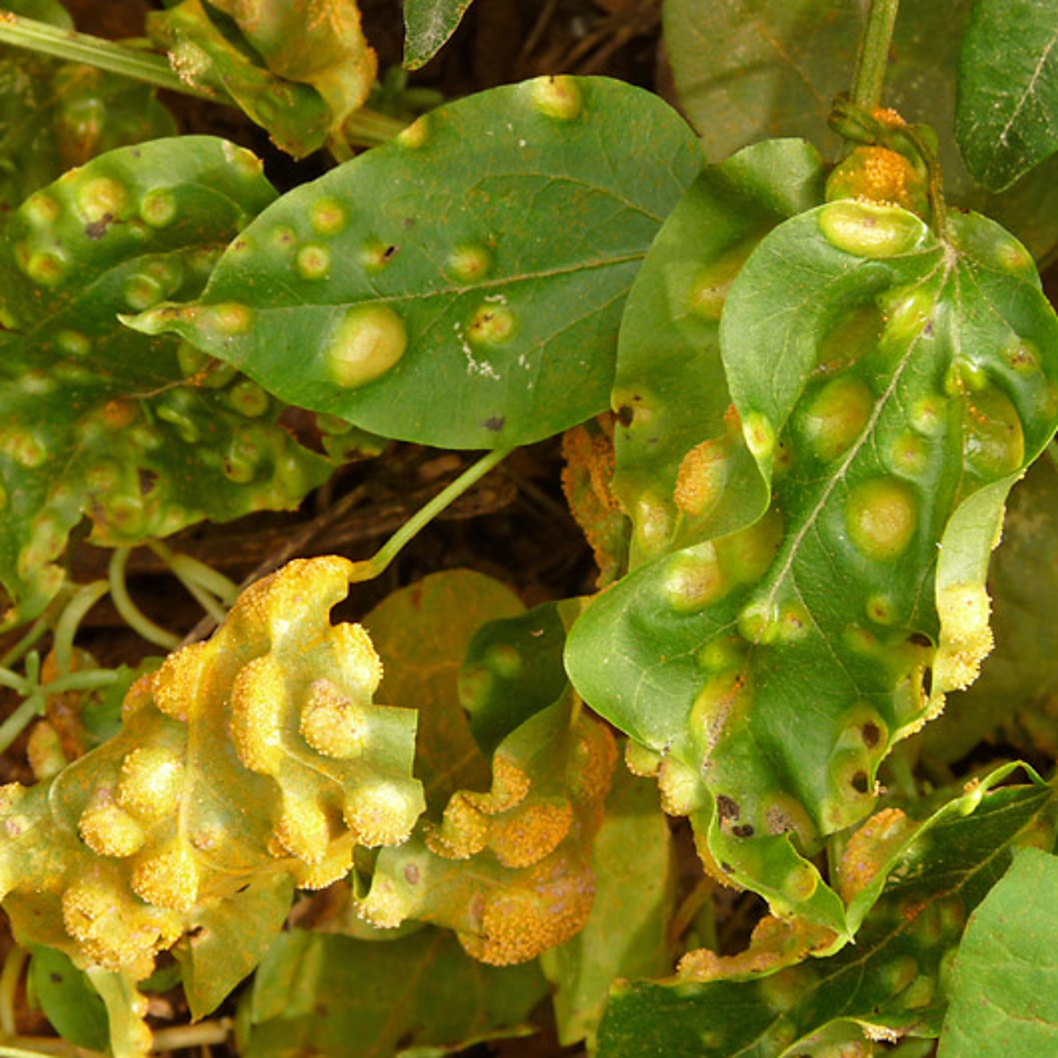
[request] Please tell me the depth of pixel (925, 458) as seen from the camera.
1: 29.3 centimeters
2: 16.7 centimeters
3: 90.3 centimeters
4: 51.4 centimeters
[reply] 2: 16.7 centimeters
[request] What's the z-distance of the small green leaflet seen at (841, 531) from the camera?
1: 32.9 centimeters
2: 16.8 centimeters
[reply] 2: 16.8 centimeters
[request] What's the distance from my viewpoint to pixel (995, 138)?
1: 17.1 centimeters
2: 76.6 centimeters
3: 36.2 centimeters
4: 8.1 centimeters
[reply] 1: 17.1 centimeters
